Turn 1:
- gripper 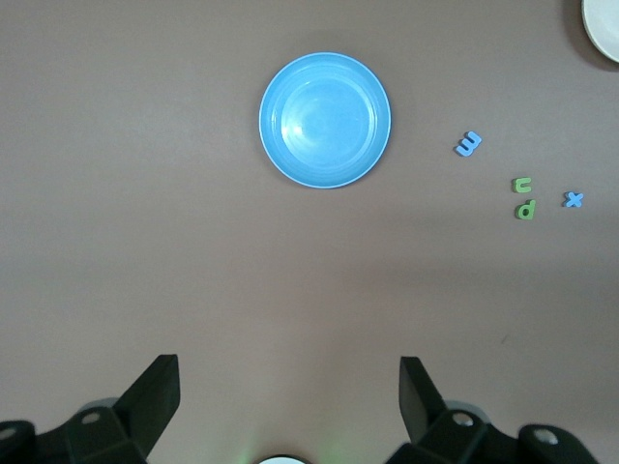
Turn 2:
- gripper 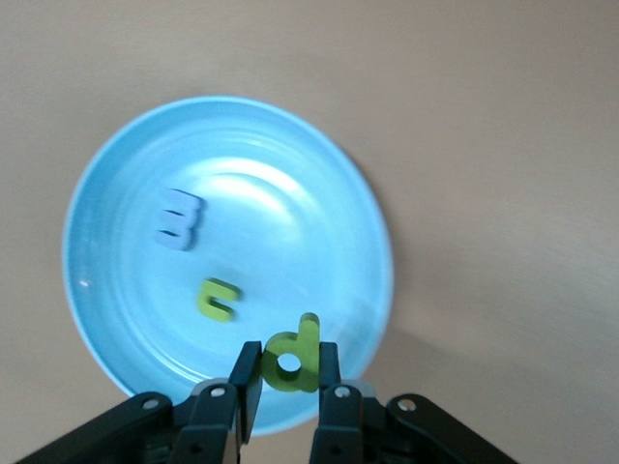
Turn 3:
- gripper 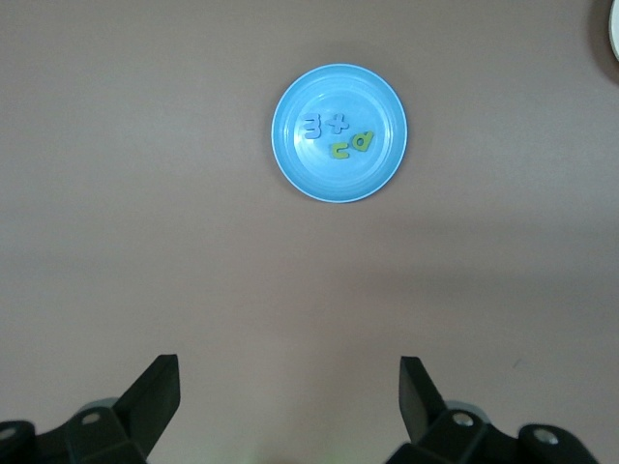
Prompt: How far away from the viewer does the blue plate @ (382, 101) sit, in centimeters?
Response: approximately 55.3 cm

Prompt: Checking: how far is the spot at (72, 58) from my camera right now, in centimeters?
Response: approximately 56.8 cm

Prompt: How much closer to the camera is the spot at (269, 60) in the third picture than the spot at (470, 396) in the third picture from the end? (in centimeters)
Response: 11.2 cm

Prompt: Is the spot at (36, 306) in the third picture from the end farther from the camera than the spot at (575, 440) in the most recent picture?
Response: yep

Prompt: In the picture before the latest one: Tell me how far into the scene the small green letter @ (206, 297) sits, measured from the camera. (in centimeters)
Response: approximately 23.3 cm

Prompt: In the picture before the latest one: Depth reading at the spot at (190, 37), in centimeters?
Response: approximately 22.9 cm

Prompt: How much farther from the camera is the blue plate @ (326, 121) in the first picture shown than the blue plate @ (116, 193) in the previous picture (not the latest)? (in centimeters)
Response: 35.2 cm

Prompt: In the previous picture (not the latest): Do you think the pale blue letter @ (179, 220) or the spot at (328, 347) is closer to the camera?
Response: the spot at (328, 347)

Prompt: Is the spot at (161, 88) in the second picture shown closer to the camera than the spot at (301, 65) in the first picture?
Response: yep

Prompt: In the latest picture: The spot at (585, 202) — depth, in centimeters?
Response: approximately 58.1 cm

